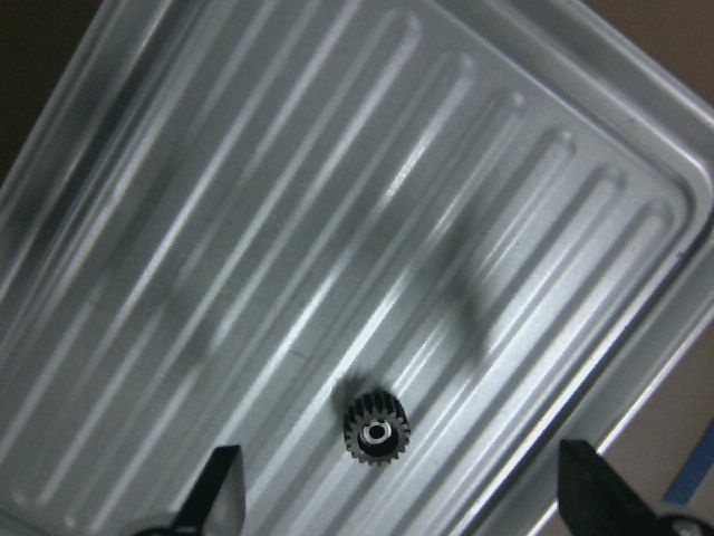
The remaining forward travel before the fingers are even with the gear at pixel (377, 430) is 1.1 centimetres.
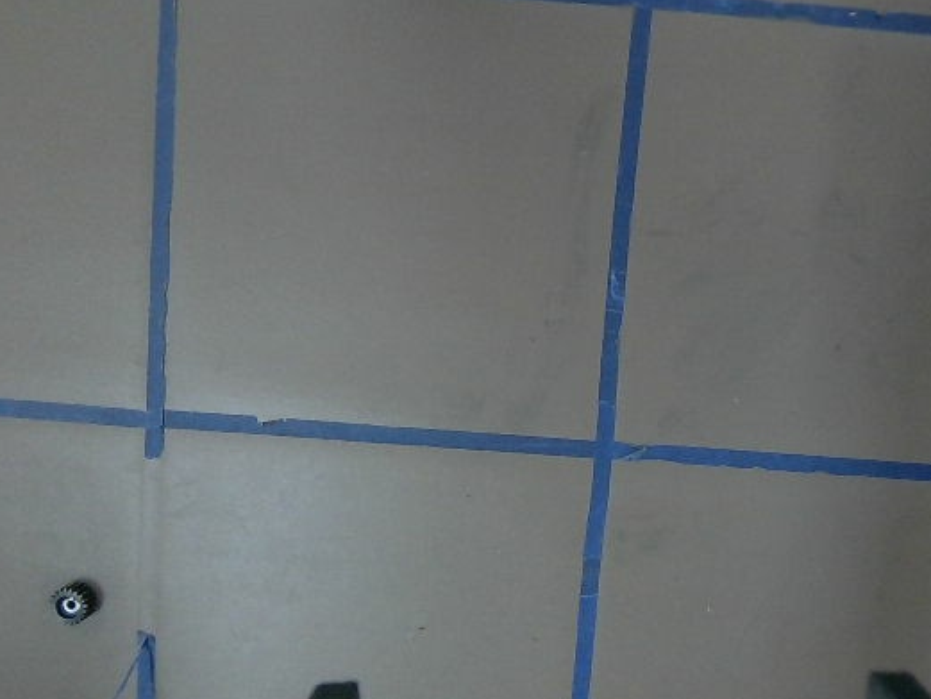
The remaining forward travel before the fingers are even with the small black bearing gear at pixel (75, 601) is 28.7 centimetres.
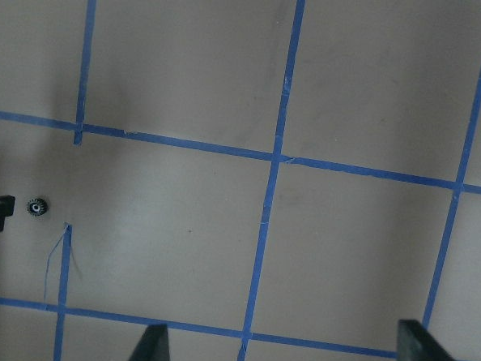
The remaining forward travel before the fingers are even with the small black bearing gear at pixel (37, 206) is 31.4 centimetres.
